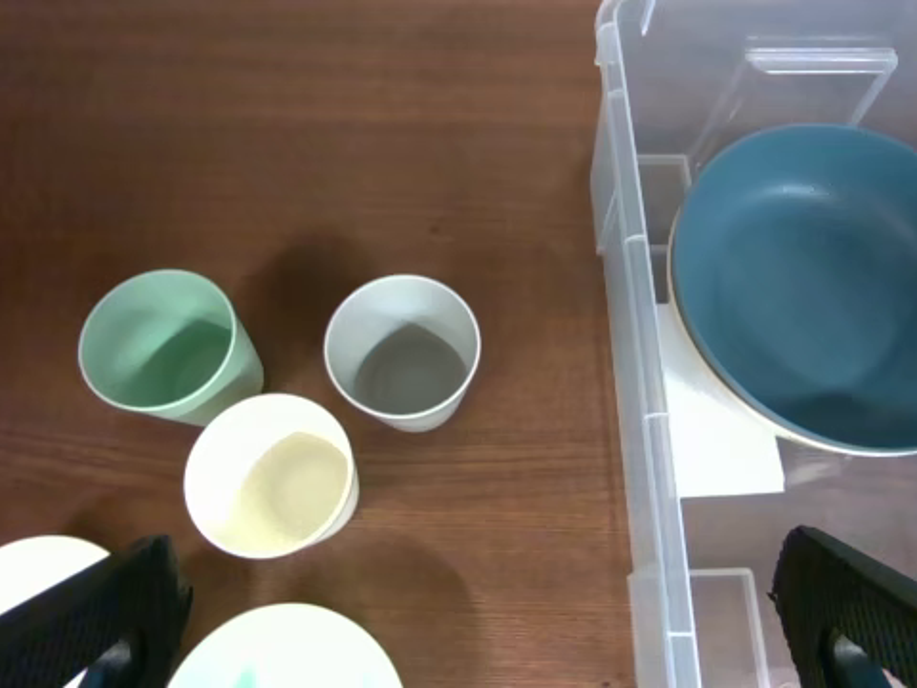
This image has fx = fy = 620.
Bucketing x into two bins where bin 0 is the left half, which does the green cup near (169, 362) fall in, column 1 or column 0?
column 0
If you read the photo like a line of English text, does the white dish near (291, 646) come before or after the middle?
before
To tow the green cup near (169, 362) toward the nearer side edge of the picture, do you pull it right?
no
